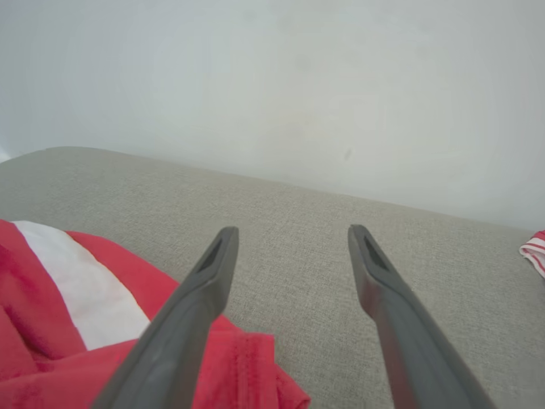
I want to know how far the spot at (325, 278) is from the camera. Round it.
around 24 cm
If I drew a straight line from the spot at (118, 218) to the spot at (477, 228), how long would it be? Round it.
around 42 cm
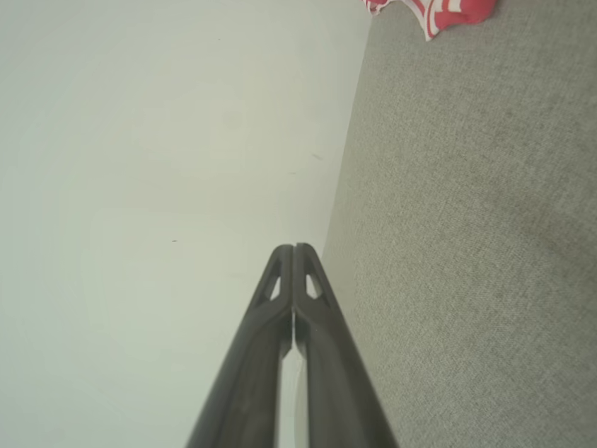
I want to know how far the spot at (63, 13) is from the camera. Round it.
around 49 cm
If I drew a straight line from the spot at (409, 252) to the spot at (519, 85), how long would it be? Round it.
around 12 cm
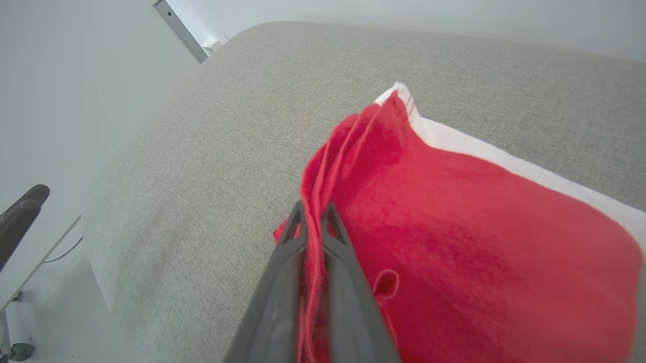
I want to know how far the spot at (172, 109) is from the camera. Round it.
around 44 cm
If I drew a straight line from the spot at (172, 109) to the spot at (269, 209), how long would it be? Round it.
around 35 cm
